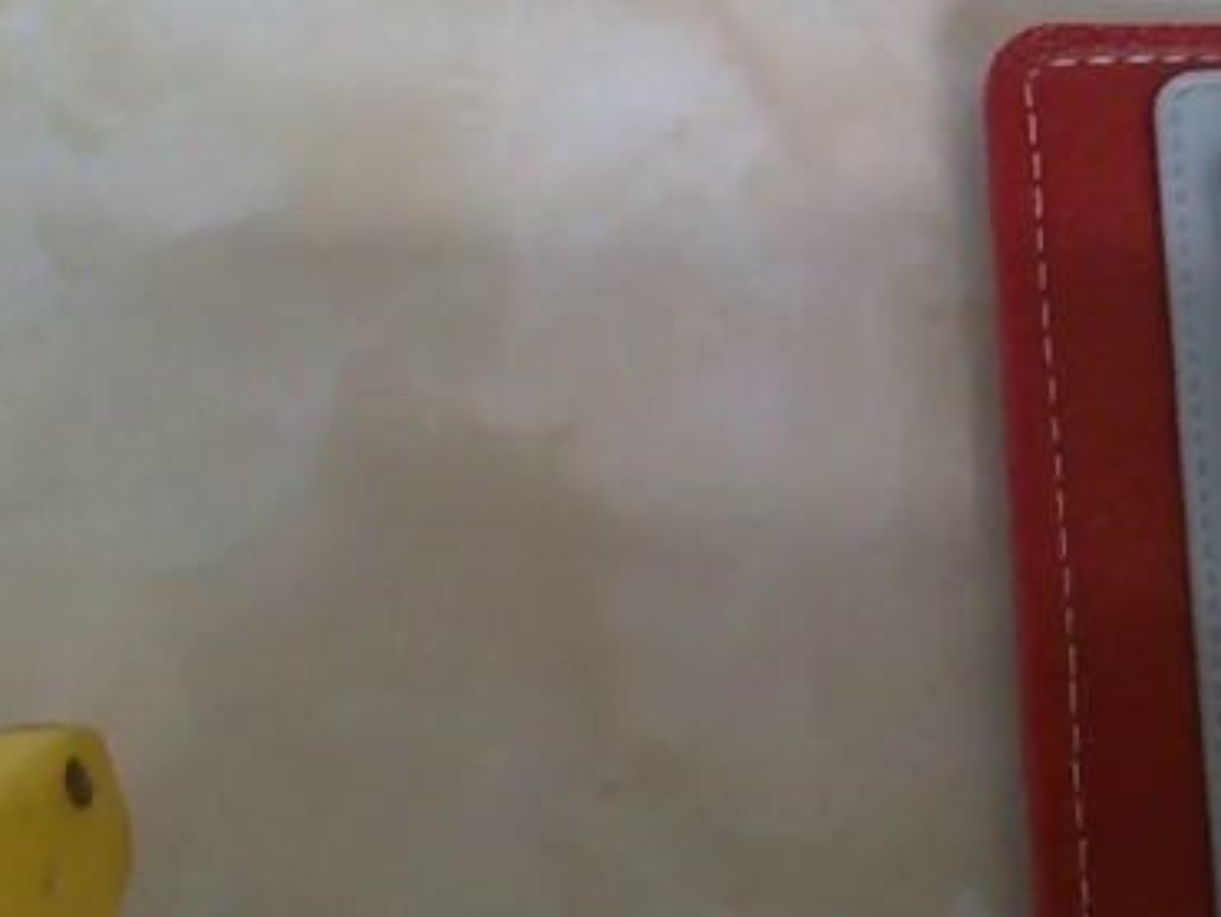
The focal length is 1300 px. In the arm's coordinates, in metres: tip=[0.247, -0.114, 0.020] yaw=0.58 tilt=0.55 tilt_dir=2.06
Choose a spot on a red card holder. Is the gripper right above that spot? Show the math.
Red card holder: pixel (1113, 747)
Going straight down, the gripper lands at: (760, 765)
Gap right in the picture ≈ 0.028 m
Gap up in the picture ≈ 0.002 m
Picture right, in the arm's axes = (cos(yaw), sin(yaw)) = (cos(0.58), sin(0.58)) = (0.836, 0.548)
Picture up, in the arm's axes = (-sin(yaw), cos(yaw)) = (-0.548, 0.836)
Move = gap right * picture right + gap up * picture up = 0.028 * (0.836, 0.548) + 0.002 * (-0.548, 0.836) = (0.022, 0.017) m
New position = tip + move = (0.247, -0.114) + (0.022, 0.017) = (0.269, -0.097) m
Distance to move = sqrt(0.022^2 + 0.017^2) = 0.028 m
Lined up (within 0.02 m)? 0.028 >= 0.02, so no
